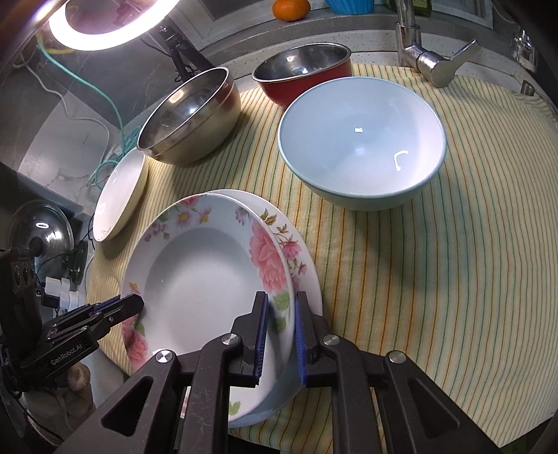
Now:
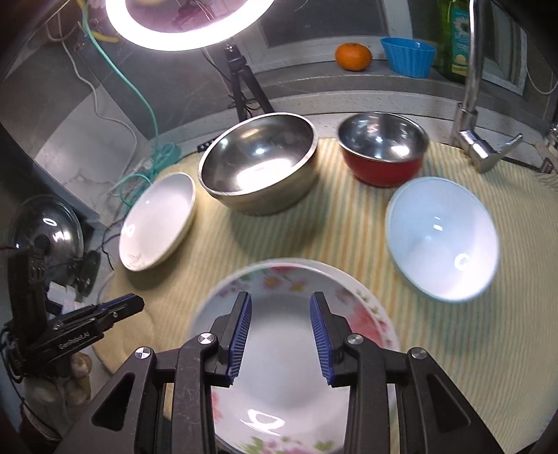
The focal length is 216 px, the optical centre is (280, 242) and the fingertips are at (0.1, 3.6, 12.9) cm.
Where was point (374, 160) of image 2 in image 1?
[281, 80]
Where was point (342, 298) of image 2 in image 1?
[240, 218]
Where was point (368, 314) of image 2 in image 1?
[266, 233]
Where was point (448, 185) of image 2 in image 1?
[366, 81]
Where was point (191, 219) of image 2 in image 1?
[144, 184]
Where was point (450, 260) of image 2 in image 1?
[387, 161]
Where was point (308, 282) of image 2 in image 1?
[211, 209]
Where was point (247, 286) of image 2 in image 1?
[165, 226]
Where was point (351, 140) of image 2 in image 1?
[273, 74]
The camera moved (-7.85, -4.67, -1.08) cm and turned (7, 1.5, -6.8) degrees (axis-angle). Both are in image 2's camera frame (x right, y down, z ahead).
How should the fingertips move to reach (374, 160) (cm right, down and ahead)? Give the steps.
Match in image 1: (281, 80)
Lens distortion: too large to triangulate
Depth by eye ≈ 18.4 cm
Right of the camera ≈ 9.1 cm
Down from the camera ≈ -8.0 cm
From the fingertips = (right, down, depth) - fingertips = (9.1, -8.0, 18.4) - (0.1, 3.6, 12.9) = (9.0, -11.6, 5.5) cm
Between the fingers? no
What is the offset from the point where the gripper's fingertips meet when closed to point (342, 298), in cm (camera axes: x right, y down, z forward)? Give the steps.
Match in image 1: (240, 218)
Lens distortion: small
Corrected for the turn = (240, 218) rotated by (-7, -1.5, 6.8) degrees = (236, 239)
Parallax in x = 236 - 342 = -106 px
Pixels from centre = 236 - 280 = -44 px
Depth = (focal length × move right - pixels from centre × move ahead) / parallax = (216 × (-7.85) - (-44) × (-1.08)) / (-106) = (-1695.6 - 47.52) / (-106) = -1743.12 / (-106) = 16.4 cm
Right of the camera ≈ 5.0 cm
Down from the camera ≈ 4.5 cm
From the fingertips = (right, down, depth) - fingertips = (5.0, 4.5, 16.4) - (0.1, 3.6, 12.9) = (4.9, 0.9, 3.5) cm
Between the fingers? no
